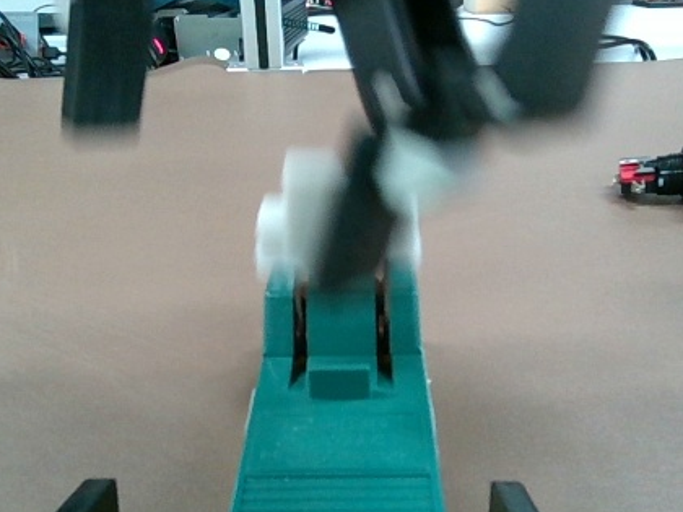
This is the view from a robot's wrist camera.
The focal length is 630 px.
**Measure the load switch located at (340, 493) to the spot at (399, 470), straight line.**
Approximately 1.3 cm.

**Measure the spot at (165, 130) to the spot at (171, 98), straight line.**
Approximately 10.5 cm.

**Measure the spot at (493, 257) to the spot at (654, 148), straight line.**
Approximately 21.0 cm.

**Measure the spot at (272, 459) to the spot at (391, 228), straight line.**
Approximately 6.2 cm.

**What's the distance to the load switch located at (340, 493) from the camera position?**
Looks like 12.4 cm.

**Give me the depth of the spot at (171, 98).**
That's 57.6 cm.

